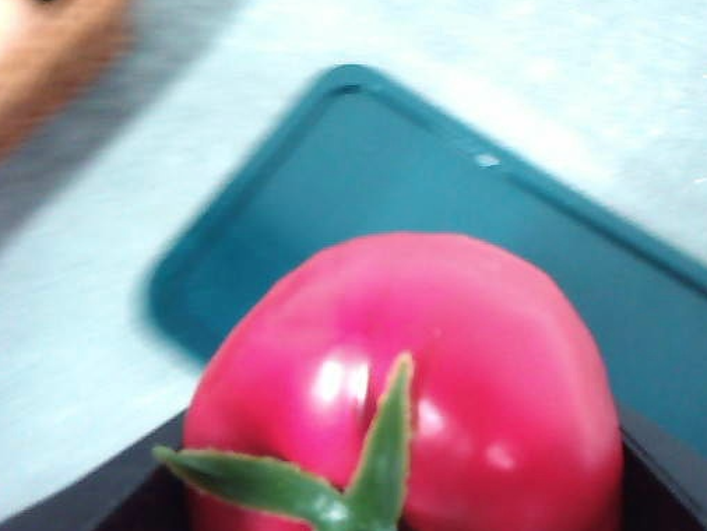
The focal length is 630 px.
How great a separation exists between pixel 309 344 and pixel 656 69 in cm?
30.3

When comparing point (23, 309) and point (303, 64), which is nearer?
point (23, 309)

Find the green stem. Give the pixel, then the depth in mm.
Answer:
(350, 498), 71 mm

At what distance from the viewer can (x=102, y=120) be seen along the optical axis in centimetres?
31.4

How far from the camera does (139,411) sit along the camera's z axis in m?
0.271

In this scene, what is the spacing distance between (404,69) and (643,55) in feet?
0.406

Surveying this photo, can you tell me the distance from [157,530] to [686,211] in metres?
0.278

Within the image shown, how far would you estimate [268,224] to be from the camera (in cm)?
29.0

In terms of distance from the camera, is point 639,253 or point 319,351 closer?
point 319,351

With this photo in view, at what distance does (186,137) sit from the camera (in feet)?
1.016

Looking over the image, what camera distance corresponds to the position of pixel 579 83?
311mm

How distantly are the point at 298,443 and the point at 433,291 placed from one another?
2.6 centimetres

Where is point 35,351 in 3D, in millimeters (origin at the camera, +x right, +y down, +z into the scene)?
(-134, 36, 280)

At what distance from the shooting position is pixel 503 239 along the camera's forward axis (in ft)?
0.931

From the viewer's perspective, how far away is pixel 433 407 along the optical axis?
0.073m

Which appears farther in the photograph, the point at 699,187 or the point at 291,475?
the point at 699,187

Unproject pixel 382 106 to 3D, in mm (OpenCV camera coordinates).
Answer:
(14, -78, 307)

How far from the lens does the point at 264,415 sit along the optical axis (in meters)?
0.078
